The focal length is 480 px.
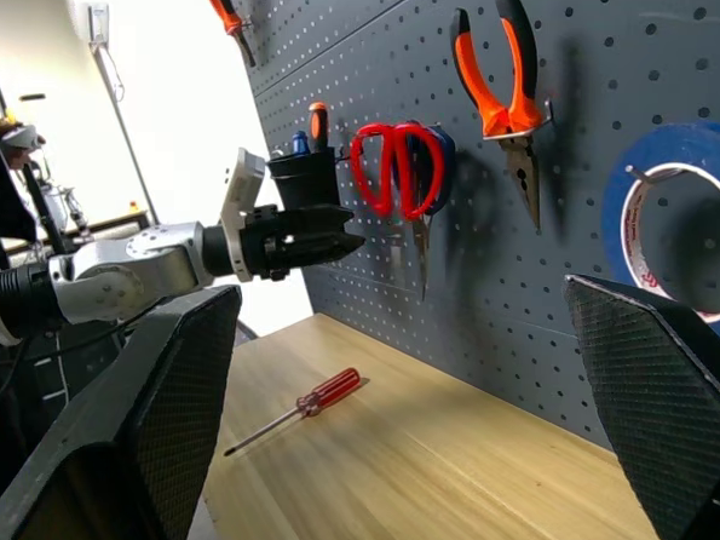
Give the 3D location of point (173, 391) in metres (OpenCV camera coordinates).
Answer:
(-0.027, 0.017, 0.068)

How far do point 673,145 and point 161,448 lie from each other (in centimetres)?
25.3

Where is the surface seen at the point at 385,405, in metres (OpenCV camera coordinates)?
(0.028, 0.151, 0.535)

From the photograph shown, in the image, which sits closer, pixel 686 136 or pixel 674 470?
pixel 674 470

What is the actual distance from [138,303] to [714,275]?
1.356ft

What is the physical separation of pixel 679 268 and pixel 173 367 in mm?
290

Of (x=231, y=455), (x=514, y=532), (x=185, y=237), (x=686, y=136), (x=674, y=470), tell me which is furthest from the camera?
(x=231, y=455)

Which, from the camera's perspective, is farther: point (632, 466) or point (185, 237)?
point (185, 237)

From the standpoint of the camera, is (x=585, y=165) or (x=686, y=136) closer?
(x=686, y=136)

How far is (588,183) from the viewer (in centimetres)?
30.2

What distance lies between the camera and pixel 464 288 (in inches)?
18.29

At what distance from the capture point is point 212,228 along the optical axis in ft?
1.415

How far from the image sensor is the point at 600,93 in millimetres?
278

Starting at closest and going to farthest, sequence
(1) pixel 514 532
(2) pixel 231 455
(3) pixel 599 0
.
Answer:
1. (3) pixel 599 0
2. (1) pixel 514 532
3. (2) pixel 231 455

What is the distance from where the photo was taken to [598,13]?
0.267m

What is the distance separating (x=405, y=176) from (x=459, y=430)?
0.244 metres

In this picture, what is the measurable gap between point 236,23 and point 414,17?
0.398 metres

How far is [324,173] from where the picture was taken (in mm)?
516

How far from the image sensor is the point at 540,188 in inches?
13.21

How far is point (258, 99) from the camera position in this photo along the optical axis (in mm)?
772

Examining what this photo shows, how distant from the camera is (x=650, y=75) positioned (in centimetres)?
25.3

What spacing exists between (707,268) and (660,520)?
235 mm

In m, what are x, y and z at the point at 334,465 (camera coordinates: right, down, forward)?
(-0.025, 0.189, 0.461)
